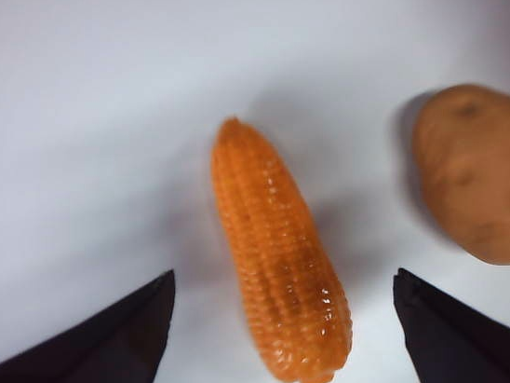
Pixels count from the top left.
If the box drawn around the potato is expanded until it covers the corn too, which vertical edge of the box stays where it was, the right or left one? right
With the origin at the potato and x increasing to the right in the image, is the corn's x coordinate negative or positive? negative
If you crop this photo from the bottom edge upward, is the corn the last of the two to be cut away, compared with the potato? no
